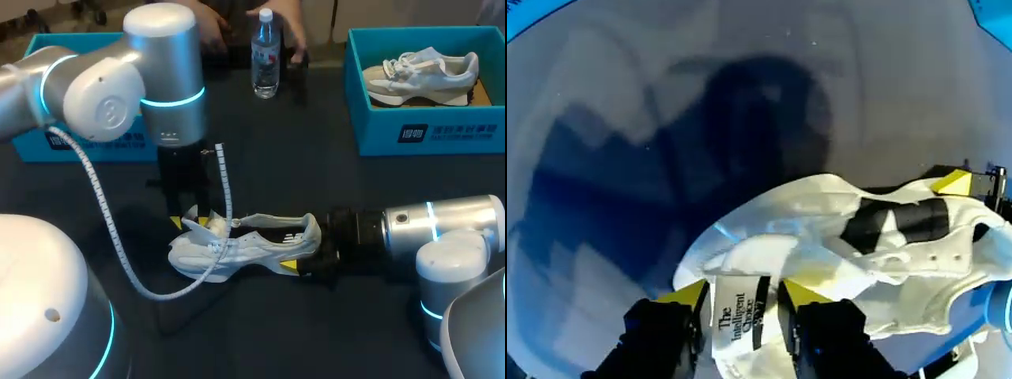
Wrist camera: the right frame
From the look of it, pixel (x=777, y=148) is 0.18 m from the camera.
Along the camera's viewing axis, pixel (x=834, y=112) is 0.17 m out.
Pixel (x=834, y=112) lies at a distance from pixel (x=553, y=127) of about 0.25 m.
Relative to the camera, pixel (x=691, y=81) sits at a depth of 0.16 m.
From the look of it, pixel (x=802, y=23) is 0.16 m from the camera.
Looking through the camera, pixel (x=920, y=97) is about 0.18 m away.
